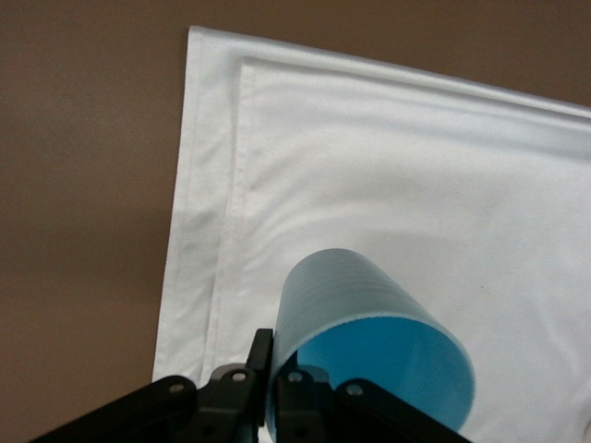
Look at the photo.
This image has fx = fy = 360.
<question>Distance, the spot at (428,216) to the spot at (229,425), in centimetres?</question>
<answer>approximately 26.7 cm</answer>
<question>So which is further, the spot at (229,425) or the spot at (322,232)?</question>
<answer>the spot at (322,232)</answer>
<question>Please tell me the depth of the spot at (428,216) as seen from the camera. [centimetres]</question>
<answer>approximately 31.3 cm</answer>
<question>How far from the camera would you say the spot at (277,309) is, in centimetres?</question>
<answer>approximately 31.3 cm</answer>
<question>what depth is the spot at (6,238) at
[centimetres]</question>
<answer>approximately 27.8 cm</answer>
